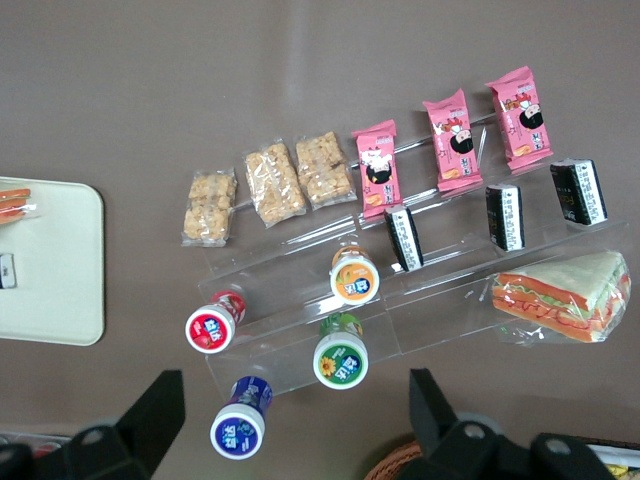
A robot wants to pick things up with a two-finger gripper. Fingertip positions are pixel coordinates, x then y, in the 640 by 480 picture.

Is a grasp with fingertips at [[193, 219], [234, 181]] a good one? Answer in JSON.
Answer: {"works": false, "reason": "finger_hits_object"}

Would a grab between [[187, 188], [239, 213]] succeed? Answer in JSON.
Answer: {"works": true}

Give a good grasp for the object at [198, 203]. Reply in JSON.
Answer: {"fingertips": [[183, 205], [240, 210]]}

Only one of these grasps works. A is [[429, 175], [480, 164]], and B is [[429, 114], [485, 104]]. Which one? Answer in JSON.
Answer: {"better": "A", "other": "finger_hits_object"}

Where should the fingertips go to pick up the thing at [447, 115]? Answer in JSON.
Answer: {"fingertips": [[419, 147], [475, 136]]}

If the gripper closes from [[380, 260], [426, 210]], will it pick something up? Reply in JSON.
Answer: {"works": false, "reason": "blocked"}

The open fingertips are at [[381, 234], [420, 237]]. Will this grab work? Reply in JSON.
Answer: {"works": true}

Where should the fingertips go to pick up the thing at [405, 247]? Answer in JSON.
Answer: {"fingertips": [[382, 241], [421, 230]]}

